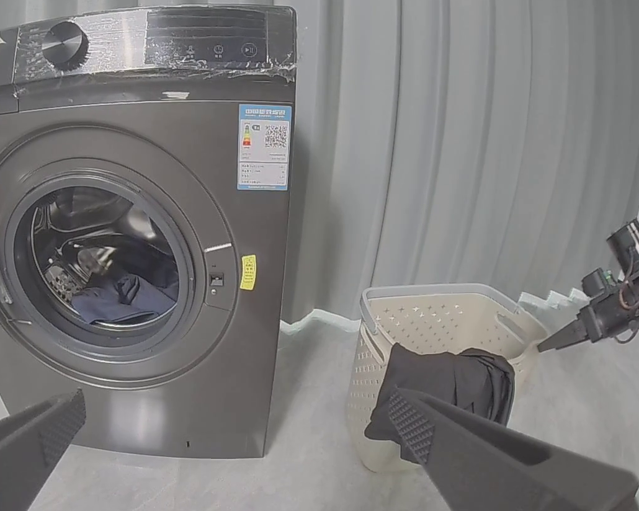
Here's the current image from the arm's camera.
- Where along the depth axis is point (516, 258), counting from the camera? A rough figure will do.
- 1.37 m
- What's the distance from my viewpoint to point (368, 395)? A rough figure will do.
- 0.66 m
- Along the viewing direction, how far away is point (454, 61)? A rough figure will do.
- 1.00 m
- If I drew a straight line from point (426, 213) to point (368, 395), how long would it be? A rough figure will do.
- 0.69 m
- At what distance from the camera does point (173, 48) appear? A rough figure will do.
- 0.31 m
- Could you tell me how far apart point (454, 61) and point (422, 130) really are? A rough figure will do.
- 0.29 m
- Less than 0.2 m from the camera: is that where point (265, 77) is?
- no
- Depth estimate for point (426, 213), please. A rough figure will do.
- 1.14 m
